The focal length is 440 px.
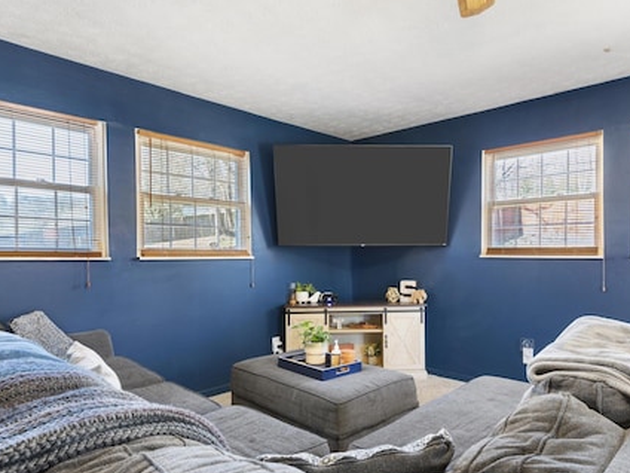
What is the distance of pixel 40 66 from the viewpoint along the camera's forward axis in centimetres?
308

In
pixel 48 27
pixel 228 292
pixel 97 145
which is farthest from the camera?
pixel 228 292

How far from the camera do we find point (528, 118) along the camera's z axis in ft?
11.8

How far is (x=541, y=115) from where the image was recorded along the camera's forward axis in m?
3.50

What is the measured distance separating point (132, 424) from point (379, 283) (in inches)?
159

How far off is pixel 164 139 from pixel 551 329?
339cm

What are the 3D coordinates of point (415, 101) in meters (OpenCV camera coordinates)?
(0.86, -1.13, 3.75)

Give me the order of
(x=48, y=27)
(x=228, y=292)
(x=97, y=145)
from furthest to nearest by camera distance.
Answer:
(x=228, y=292) > (x=97, y=145) > (x=48, y=27)

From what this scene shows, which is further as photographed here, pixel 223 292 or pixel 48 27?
pixel 223 292

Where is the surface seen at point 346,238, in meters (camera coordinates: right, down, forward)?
(0.32, 0.03, 4.18)

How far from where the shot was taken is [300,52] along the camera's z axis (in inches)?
115

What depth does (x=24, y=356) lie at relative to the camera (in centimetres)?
129

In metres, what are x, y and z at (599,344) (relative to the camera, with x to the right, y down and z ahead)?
(0.96, 0.36, 1.37)

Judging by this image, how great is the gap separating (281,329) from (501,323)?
2.03m

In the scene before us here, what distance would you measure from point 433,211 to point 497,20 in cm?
187

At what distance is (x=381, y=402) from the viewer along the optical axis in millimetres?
2291

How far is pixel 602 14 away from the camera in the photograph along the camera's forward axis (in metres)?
2.29

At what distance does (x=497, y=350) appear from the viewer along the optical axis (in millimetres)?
3645

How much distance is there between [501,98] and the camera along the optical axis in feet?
11.8

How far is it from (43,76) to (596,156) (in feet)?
12.7

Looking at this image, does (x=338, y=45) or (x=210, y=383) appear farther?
(x=210, y=383)

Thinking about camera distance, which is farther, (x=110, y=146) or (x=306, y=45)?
(x=110, y=146)

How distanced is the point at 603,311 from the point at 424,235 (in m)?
1.61
